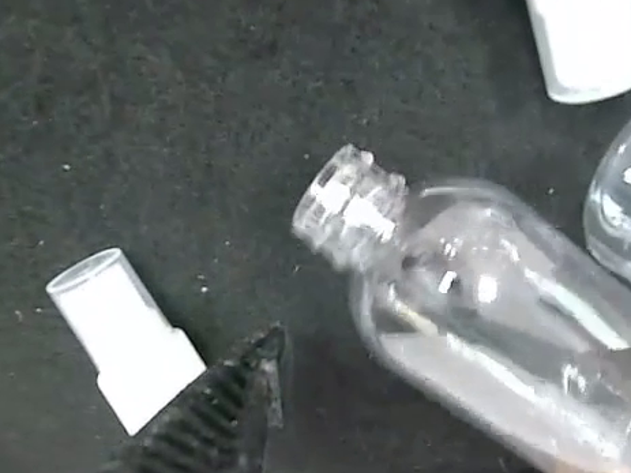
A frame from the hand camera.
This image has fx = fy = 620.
<question>Depth check: which is nearer the camera, the spot at (589, 252) or the spot at (616, 75)?</question>
<answer>Going with the spot at (616, 75).</answer>
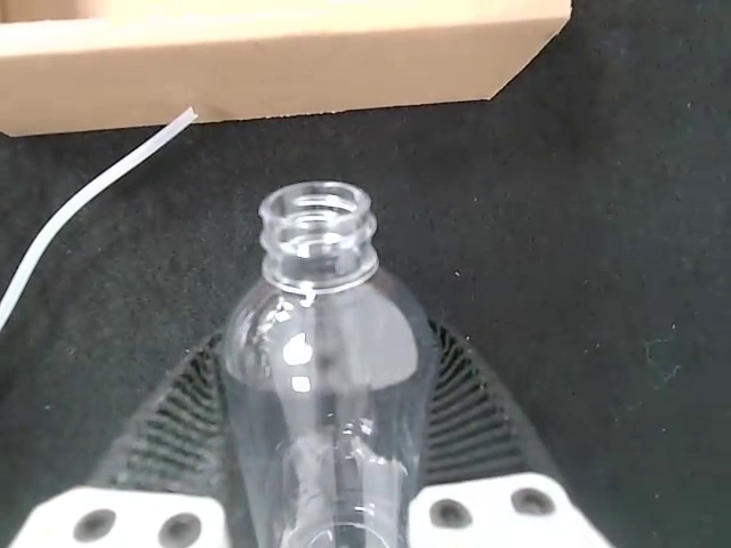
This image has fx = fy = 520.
<question>Depth check: which is nearer the camera, the spot at (539, 367) or the cardboard box located at (287, 57)?</question>
<answer>Going with the cardboard box located at (287, 57).</answer>
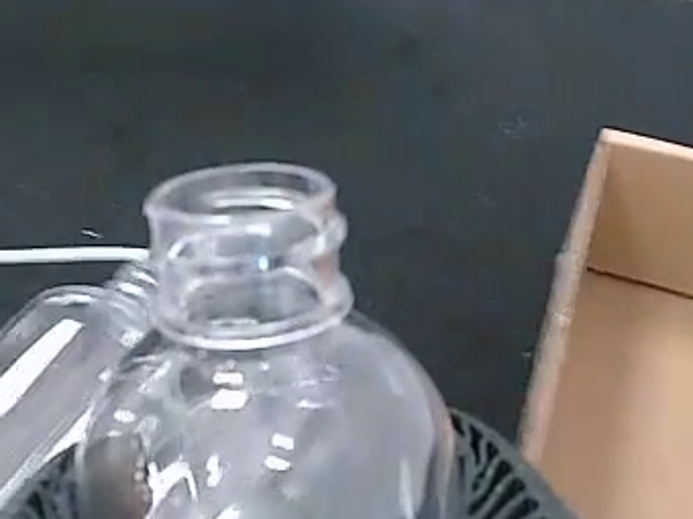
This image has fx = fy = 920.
<question>Depth check: which is nearer the camera, the spot at (367, 241) or the spot at (504, 420)?</question>
<answer>Going with the spot at (504, 420).</answer>
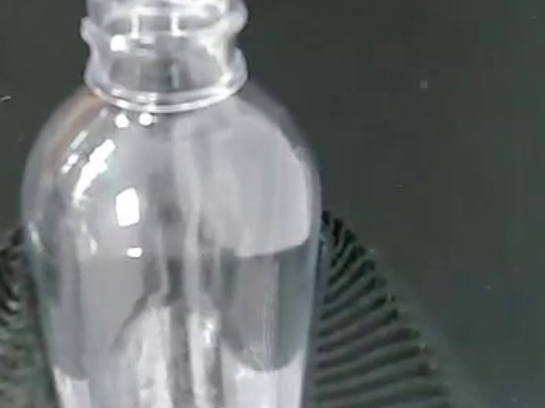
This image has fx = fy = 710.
<question>Depth check: which is nearer the camera, the spot at (530, 236) or the spot at (457, 396)?</question>
<answer>Going with the spot at (457, 396).</answer>
